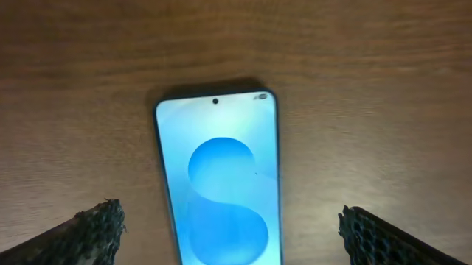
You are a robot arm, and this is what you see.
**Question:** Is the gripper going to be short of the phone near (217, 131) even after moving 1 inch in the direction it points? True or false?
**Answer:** true

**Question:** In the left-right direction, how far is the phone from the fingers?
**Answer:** left: 0.4 inches

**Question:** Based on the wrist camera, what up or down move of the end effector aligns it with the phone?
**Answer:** up: 0.3 inches

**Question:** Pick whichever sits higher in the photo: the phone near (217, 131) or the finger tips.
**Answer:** the phone near (217, 131)

